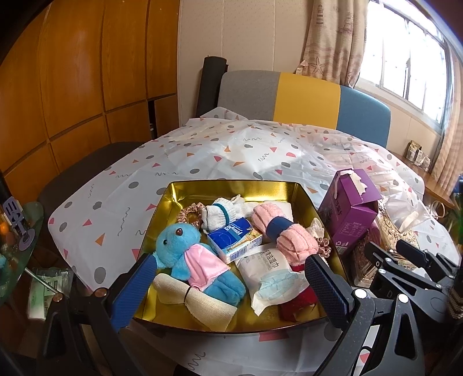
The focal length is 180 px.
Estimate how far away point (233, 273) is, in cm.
25.6
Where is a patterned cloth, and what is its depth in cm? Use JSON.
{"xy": [98, 227], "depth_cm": 31.6}
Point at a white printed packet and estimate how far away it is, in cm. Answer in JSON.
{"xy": [272, 283], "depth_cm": 19.1}
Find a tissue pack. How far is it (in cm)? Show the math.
Pixel: (232, 240)
Endpoints: (215, 250), (253, 227)
Apparent size = √((253 - 215)² + (250 - 227)²) = 44 px
True size ≈ 7.1 cm
Distance = focal length × true size / apparent size = 180 × 7.1 / 44 = 29.0 cm
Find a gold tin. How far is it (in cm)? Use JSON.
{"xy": [179, 195], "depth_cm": 38.3}
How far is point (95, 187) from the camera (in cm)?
44.2
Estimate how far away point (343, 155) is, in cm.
65.6
